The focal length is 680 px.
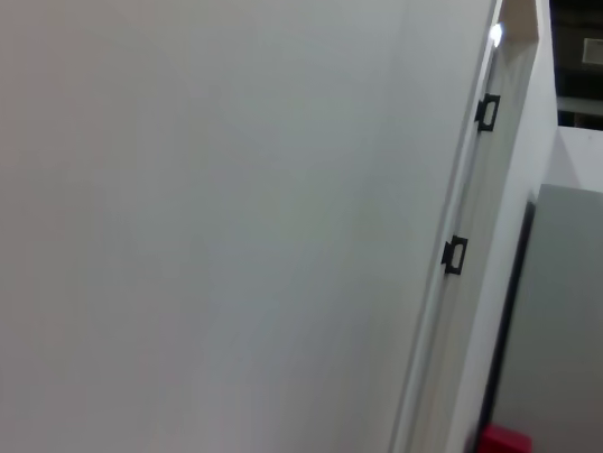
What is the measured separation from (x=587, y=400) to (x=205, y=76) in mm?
1555

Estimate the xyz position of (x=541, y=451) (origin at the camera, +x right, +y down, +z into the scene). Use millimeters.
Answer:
(571, 536, 1669)

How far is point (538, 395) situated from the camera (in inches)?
66.93

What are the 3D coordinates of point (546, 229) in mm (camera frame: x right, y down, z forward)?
(625, 7, 1788)

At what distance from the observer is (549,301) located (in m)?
1.743

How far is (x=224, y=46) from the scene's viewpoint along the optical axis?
405mm

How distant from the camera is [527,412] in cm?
169.9

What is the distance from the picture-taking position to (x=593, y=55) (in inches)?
157.35

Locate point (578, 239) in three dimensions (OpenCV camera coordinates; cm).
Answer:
(69.5, 3.2, 176.1)

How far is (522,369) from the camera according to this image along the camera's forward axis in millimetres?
1724

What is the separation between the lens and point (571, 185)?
6.078 feet

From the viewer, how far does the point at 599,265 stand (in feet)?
5.689

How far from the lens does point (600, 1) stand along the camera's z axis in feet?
13.118

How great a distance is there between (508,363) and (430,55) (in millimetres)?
1156
